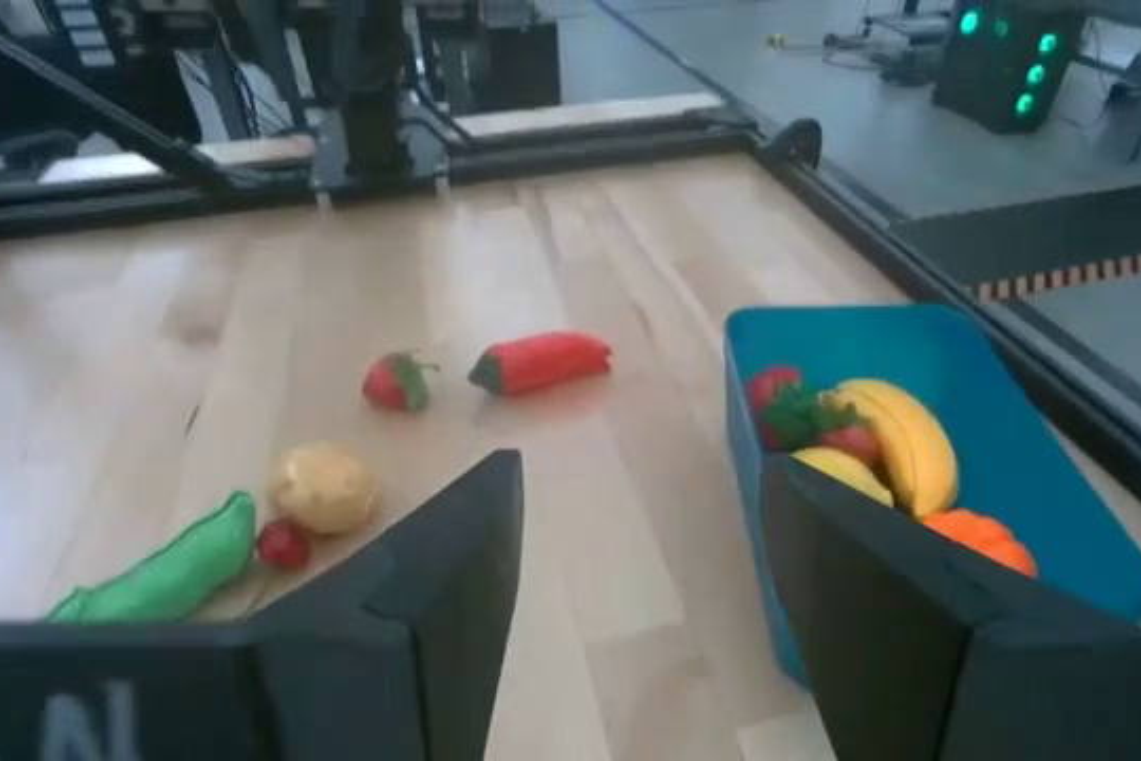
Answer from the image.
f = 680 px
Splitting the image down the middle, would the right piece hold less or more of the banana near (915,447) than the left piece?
more

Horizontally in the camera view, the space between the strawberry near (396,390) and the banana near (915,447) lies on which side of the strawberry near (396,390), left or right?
right

